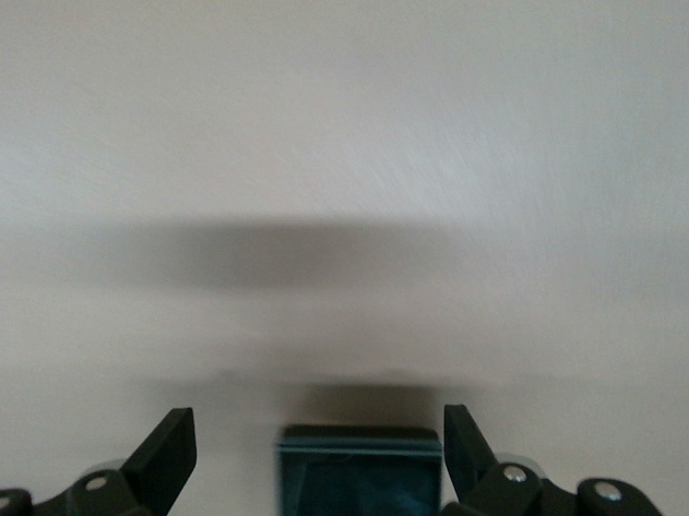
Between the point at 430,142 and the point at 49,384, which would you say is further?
the point at 49,384

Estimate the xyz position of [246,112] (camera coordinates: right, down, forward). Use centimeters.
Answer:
(-4.2, -6.3, 18.2)

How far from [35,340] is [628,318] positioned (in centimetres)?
27.1

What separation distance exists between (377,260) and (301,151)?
58 millimetres

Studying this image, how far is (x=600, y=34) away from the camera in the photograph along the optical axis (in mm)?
171

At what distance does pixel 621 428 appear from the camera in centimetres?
18.8

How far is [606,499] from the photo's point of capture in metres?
0.091

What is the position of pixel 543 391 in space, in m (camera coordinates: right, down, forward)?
(0.090, 0.060, 0.188)

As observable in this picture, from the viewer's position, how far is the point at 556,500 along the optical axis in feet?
0.327

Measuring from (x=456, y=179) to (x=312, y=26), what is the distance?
0.089m

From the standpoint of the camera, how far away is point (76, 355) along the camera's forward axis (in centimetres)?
19.8

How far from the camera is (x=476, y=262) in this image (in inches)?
7.25

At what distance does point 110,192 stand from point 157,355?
0.077m

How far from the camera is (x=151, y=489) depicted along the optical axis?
117 mm

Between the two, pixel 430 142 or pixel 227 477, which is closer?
pixel 430 142

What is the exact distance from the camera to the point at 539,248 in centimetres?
18.2

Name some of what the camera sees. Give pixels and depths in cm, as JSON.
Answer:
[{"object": "dark phone", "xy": [360, 482], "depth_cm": 18.3}]
